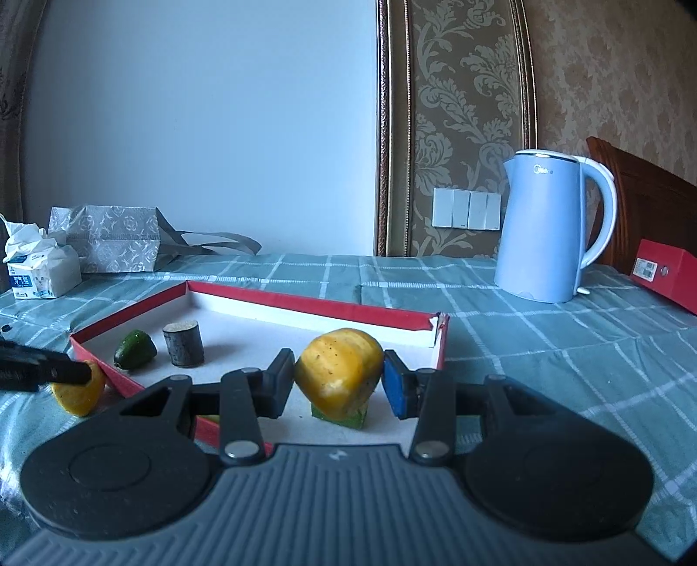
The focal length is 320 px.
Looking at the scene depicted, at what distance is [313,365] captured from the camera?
0.128 metres

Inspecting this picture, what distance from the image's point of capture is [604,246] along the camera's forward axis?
37.9cm

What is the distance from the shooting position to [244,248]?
665mm

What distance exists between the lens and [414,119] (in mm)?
650

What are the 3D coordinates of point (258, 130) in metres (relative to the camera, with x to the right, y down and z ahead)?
(-0.186, -0.351, 0.710)

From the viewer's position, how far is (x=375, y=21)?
599 mm

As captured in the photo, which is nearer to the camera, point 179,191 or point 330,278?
point 330,278

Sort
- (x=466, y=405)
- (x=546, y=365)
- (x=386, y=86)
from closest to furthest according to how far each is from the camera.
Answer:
(x=466, y=405), (x=546, y=365), (x=386, y=86)

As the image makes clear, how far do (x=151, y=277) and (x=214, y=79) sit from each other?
530 mm

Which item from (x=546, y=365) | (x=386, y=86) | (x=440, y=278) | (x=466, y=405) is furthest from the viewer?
(x=386, y=86)

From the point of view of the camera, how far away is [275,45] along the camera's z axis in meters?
0.641

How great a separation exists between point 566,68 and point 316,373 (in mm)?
1079

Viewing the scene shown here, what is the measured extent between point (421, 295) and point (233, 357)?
0.914ft

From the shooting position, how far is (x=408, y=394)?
0.095 m

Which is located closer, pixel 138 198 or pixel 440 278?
pixel 440 278

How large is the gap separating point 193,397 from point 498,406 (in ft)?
0.272

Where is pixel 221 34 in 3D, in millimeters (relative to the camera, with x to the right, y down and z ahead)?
(-299, -631, 631)

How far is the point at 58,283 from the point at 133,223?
182 millimetres

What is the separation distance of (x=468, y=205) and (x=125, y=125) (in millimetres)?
944

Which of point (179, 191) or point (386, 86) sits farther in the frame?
point (179, 191)

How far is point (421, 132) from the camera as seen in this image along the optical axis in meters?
0.659

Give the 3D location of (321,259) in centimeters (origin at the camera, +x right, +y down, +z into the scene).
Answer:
(-2.9, -3.4, 62.8)

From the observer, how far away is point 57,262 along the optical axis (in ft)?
1.304
